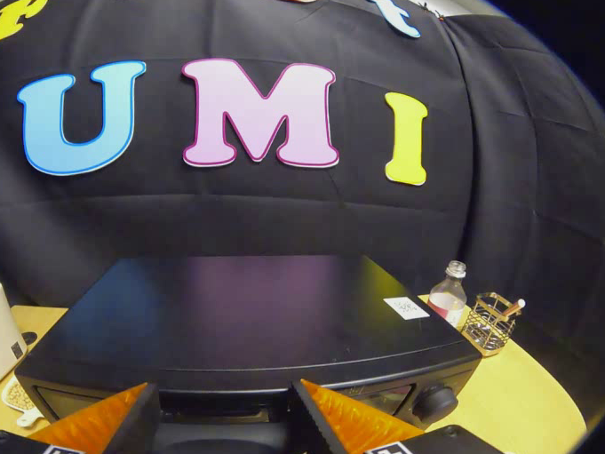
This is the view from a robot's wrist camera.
[request] Tell me the distance from the camera to the spot at (x=190, y=102). Use centimetres.
[reply] around 56.0 centimeters
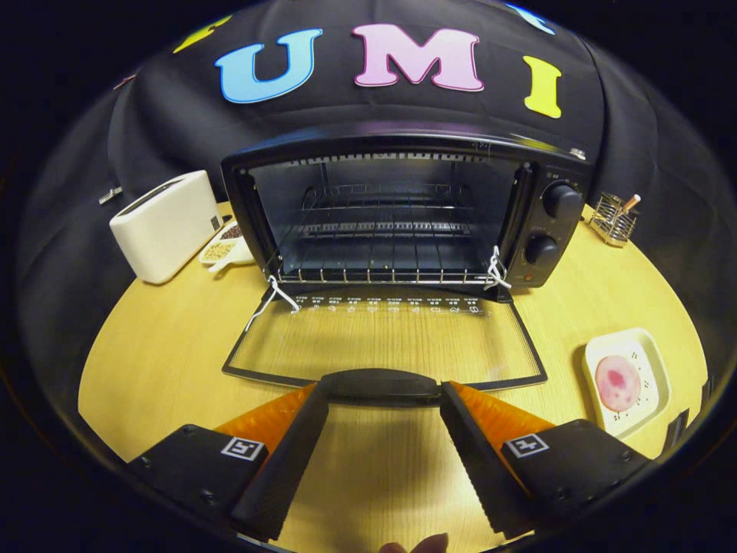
[request] Tell me the distance from the camera to the black toaster oven at (x=543, y=223). Use centimetres.
[reply] around 19.8 centimeters
